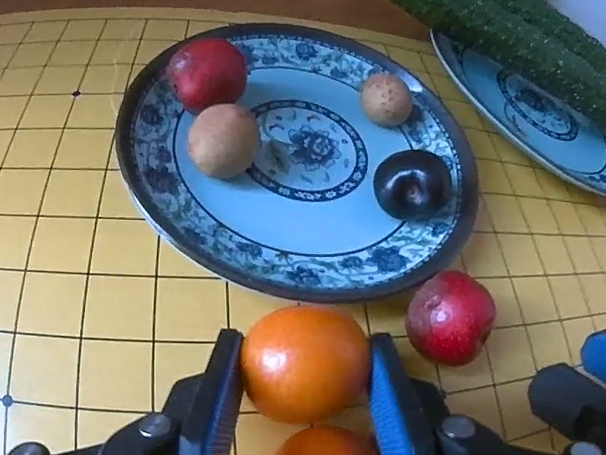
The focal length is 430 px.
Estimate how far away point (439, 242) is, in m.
0.16
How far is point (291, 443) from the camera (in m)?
0.10
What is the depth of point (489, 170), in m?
0.20
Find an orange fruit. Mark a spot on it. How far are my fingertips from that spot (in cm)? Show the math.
Where the fingertips would meet: pixel (300, 342), depth ~ 13.1 cm
Orange fruit: pixel (306, 363), depth ~ 10.1 cm
Ahead = object depth - fingertip depth = 10.1 - 13.1 = -3.0 cm
Right of the fingertips ~ 0.2 cm
Down from the fingertips ~ -0.3 cm
Total distance = sqrt(ahead**2 + right**2 + down**2) = sqrt((-3.0)**2 + 0.2**2 + (-0.3)**2) = 3.0 cm
